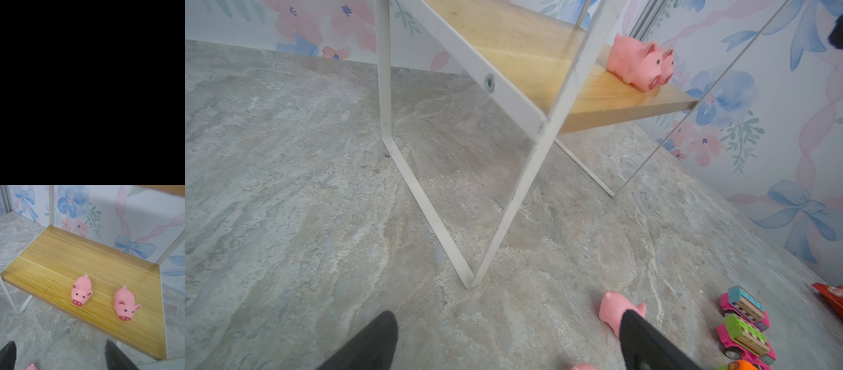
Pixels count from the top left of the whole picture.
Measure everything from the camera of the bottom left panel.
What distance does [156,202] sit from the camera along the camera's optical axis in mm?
433

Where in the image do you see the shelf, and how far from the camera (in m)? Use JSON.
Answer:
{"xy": [56, 257], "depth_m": 0.248}

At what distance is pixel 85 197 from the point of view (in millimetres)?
474

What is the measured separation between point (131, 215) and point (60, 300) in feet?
1.349

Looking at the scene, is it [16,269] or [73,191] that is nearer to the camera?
[16,269]

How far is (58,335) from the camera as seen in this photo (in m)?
0.306

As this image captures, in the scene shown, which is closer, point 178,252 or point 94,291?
point 94,291

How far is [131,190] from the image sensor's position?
42.9cm

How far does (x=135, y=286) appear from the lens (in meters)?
0.265

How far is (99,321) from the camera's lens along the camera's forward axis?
19.3cm

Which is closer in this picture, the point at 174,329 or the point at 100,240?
the point at 174,329

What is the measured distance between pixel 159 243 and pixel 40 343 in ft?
1.643

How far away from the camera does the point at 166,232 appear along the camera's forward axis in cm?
47.4

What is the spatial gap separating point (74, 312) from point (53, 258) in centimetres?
11.9

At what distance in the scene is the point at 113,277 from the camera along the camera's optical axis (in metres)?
0.262

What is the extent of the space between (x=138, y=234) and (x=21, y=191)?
577 millimetres

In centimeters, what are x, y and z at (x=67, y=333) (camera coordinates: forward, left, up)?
(31.8, 7.1, -14.7)

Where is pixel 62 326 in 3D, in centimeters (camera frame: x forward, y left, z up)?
(32.3, 8.7, -13.3)
